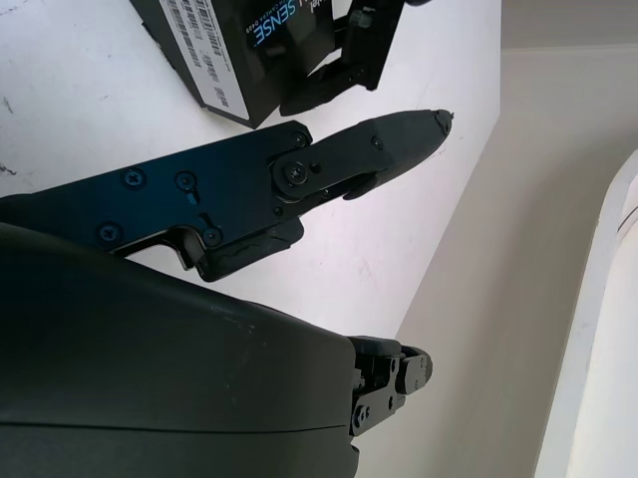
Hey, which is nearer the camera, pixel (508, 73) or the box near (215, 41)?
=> box near (215, 41)
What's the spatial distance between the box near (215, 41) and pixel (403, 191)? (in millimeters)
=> 428
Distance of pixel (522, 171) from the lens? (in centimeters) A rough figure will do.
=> 105
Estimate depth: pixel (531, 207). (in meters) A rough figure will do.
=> 1.01
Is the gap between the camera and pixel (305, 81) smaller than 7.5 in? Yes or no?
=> No.
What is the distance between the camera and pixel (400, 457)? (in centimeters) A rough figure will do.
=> 85
